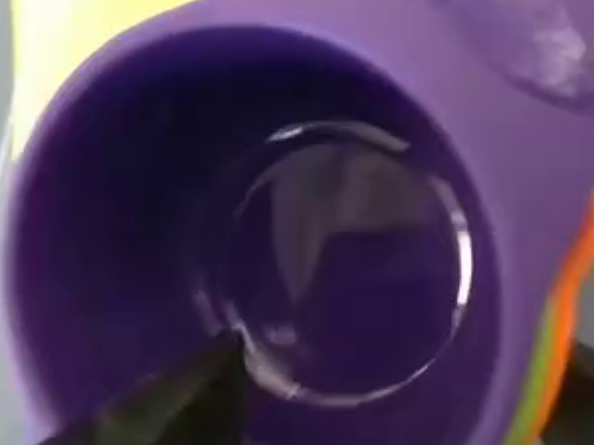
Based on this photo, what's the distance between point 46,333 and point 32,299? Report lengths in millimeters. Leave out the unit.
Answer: 5
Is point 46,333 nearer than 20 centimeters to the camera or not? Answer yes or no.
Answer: Yes
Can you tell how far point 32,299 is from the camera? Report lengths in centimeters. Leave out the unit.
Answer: 9.4
